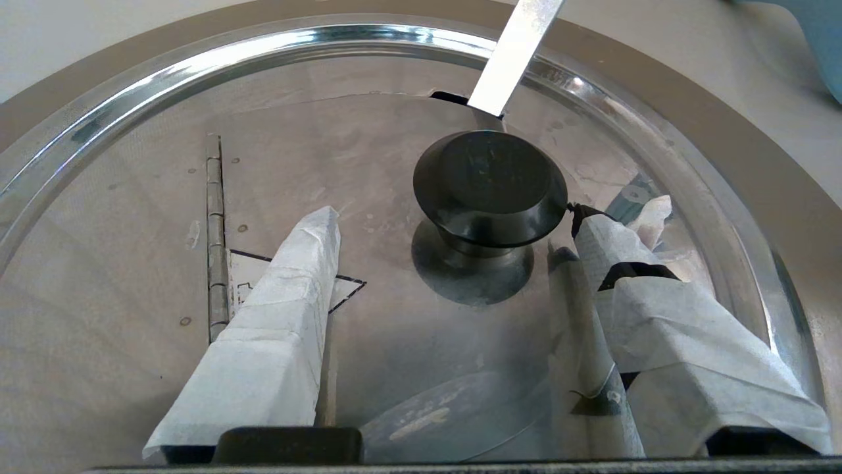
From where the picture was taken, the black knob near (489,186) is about 11 centimetres away.
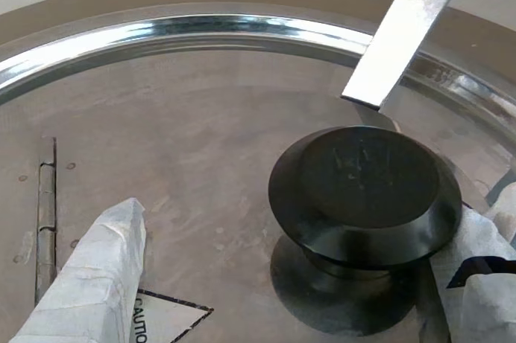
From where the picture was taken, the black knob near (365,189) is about 10 centimetres away.
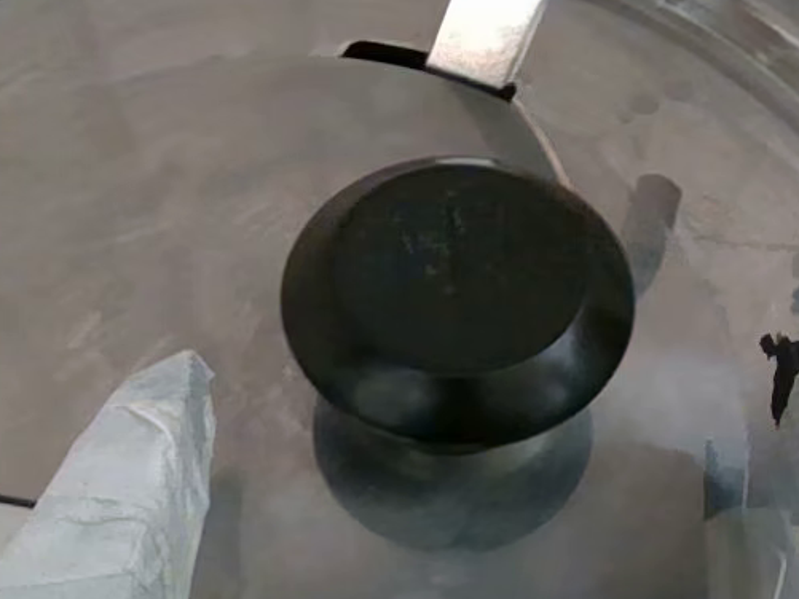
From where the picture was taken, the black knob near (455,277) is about 12 centimetres away.
